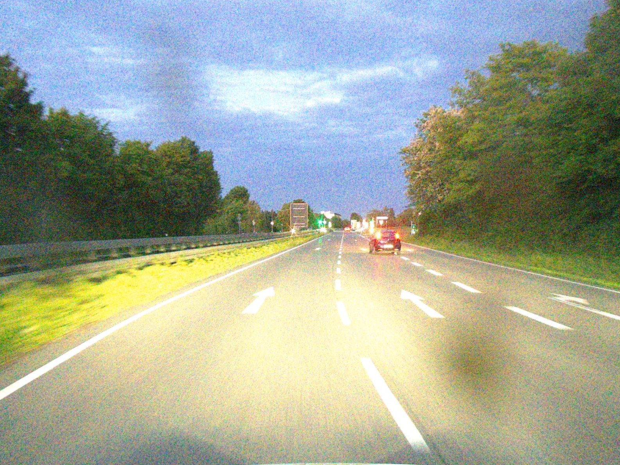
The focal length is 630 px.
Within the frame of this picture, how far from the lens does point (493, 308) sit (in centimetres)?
1274

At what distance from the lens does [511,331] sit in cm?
975

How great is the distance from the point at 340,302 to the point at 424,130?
63.9 metres

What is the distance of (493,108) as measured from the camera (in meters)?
49.9

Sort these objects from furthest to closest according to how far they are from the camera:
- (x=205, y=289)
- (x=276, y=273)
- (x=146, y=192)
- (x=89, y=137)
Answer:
(x=146, y=192) → (x=89, y=137) → (x=276, y=273) → (x=205, y=289)

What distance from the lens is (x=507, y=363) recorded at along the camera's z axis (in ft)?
24.1

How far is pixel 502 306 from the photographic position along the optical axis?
1317 cm

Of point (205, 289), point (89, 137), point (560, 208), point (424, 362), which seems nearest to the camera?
point (424, 362)

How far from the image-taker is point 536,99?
4827cm

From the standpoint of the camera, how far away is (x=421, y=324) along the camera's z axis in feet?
34.0

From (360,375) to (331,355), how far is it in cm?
110

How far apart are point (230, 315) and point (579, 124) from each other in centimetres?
2216

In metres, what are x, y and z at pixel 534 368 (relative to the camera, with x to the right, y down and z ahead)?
(2.52, 1.45, 7.13)

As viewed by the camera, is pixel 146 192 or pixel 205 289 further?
pixel 146 192

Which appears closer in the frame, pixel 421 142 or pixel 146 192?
pixel 146 192

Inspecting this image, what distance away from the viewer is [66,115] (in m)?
46.9

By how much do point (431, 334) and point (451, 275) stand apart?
492 inches

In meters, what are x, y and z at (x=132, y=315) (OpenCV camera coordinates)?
(-3.01, 1.34, 10.67)

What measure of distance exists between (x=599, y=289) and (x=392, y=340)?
1036cm

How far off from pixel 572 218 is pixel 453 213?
1284 inches

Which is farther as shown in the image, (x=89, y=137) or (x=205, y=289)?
(x=89, y=137)

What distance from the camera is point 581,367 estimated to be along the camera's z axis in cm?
726

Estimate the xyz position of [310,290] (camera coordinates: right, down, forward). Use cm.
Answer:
(1, 137, 1574)
